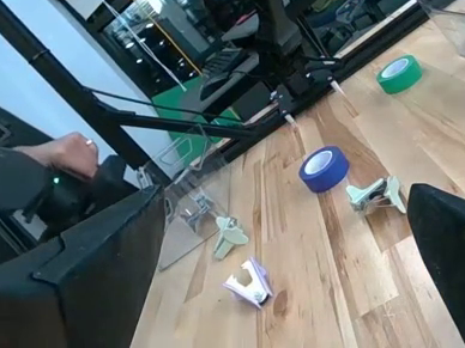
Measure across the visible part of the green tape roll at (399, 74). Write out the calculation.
Physical span: about 5.5 cm
Opposite edges: (382, 84), (418, 66)
Apparent span = sqrt((418 - 382)^2 + (84 - 66)^2) = 40 px
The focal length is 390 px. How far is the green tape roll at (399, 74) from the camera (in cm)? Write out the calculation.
Distance from the camera = focal length * physical span / apparent span = 390 * 5.5 / 40 = 53.6 cm
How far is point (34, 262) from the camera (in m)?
0.06
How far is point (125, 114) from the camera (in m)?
0.77
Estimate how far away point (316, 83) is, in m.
0.76
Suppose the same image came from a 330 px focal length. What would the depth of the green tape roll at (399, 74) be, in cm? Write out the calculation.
Distance from the camera = focal length * physical span / apparent span = 330 * 5.5 / 40 = 45.4 cm
